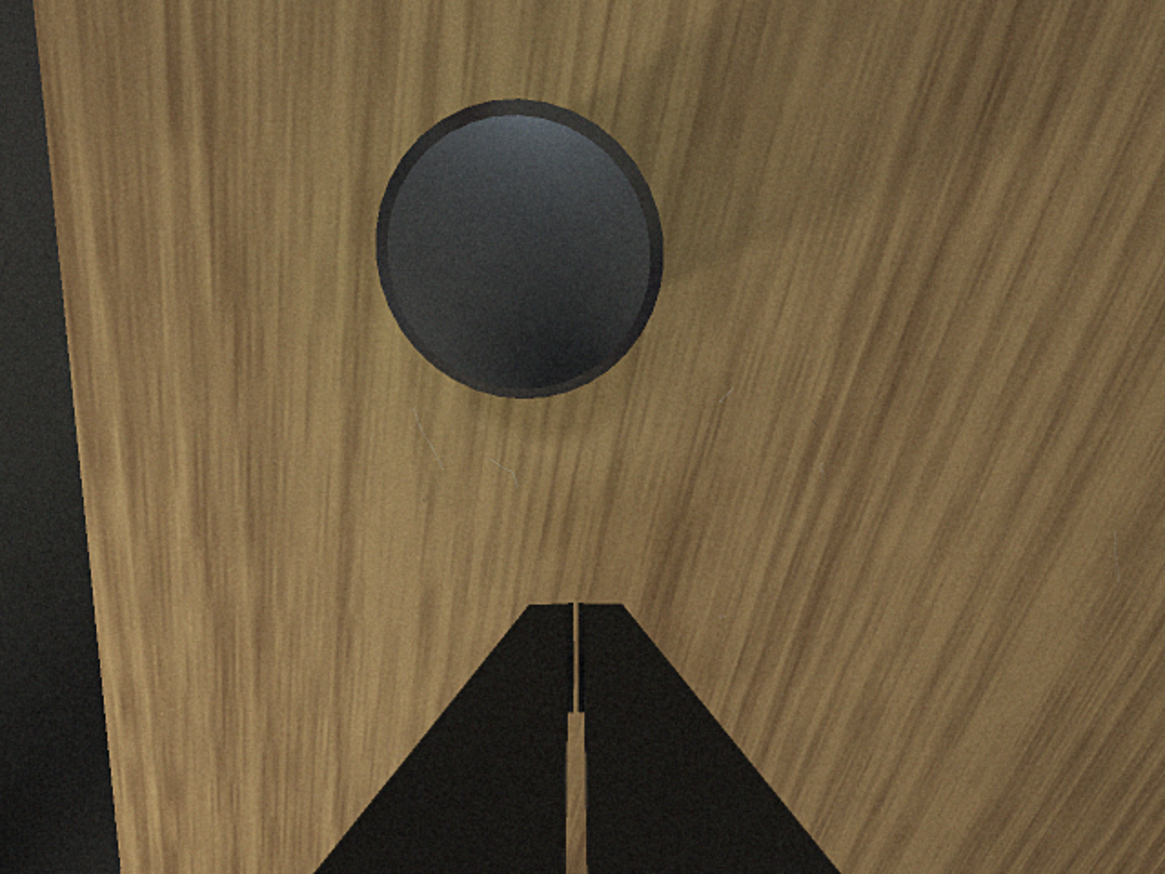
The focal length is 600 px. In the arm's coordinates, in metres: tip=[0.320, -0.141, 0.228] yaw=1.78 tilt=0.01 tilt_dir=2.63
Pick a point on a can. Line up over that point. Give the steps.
Can: at (519, 248)
Where the gripper would land: (572, 393)
Gap right in the image ≈ -0.014 m
Gap up in the image ≈ 0.070 m
Image right, in the arm's axes = (cos(yaw), sin(yaw)) = (cos(1.78), sin(1.78)) = (-0.208, 0.978)
Image up, in the arm's axes = (-sin(yaw), cos(yaw)) = (-0.978, -0.208)
Move = gap right × image right + gap up × image up = -0.014 × (-0.208, 0.978) + 0.070 × (-0.978, -0.208) = (-0.066, -0.028) m
New position = tip + move = (0.320, -0.141) + (-0.066, -0.028) = (0.254, -0.169) m
Distance to move = √((-0.066)² + (-0.028)²) = 0.072 m
Lined up already (within 0.02 m)? 0.072 ≥ 0.02, so no
